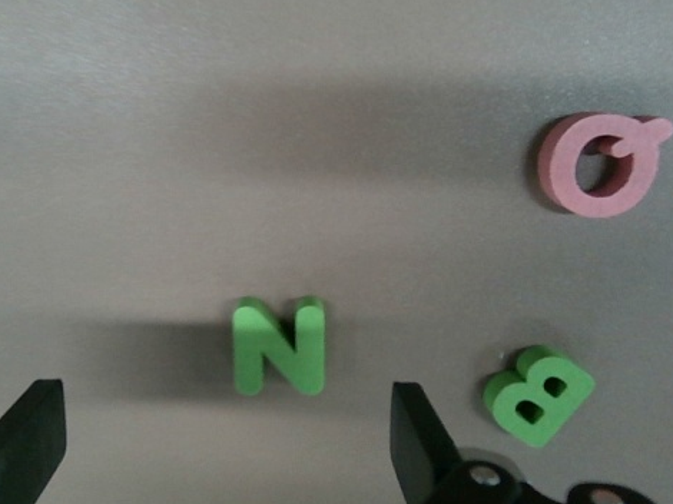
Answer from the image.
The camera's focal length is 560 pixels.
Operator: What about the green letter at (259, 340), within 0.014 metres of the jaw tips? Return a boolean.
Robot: false
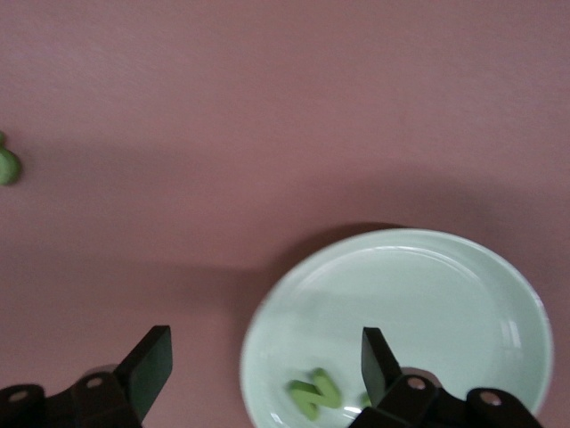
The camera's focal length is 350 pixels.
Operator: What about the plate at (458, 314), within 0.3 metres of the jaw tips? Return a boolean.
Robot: true
